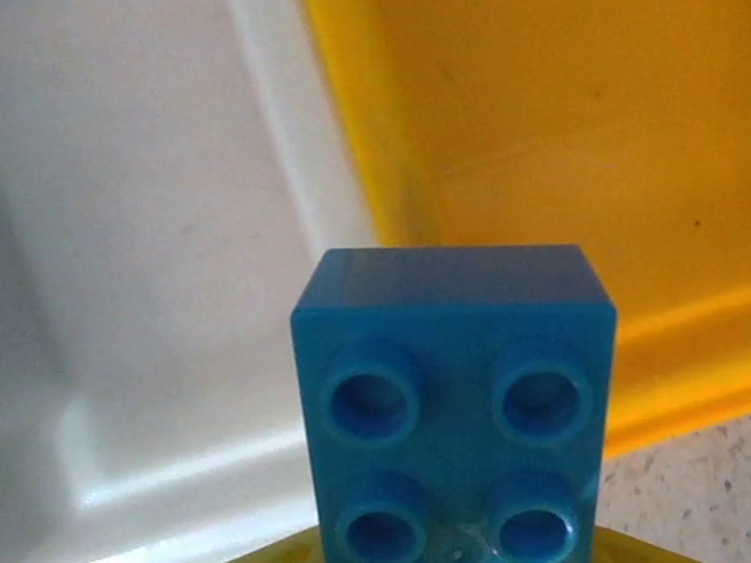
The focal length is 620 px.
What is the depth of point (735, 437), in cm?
18.4
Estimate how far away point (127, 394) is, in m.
0.18
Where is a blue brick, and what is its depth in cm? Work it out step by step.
Position in the image: (456, 364)
Endpoints: (313, 475), (598, 475)
Apparent size = 598 - 313 = 285 px
Actual size ≈ 3.3 cm
Depth = focal length × actual size / apparent size = 620 × 3.3 / 285 = 7.2 cm
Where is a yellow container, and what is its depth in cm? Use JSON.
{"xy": [726, 117], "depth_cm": 17.2}
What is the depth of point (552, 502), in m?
0.07
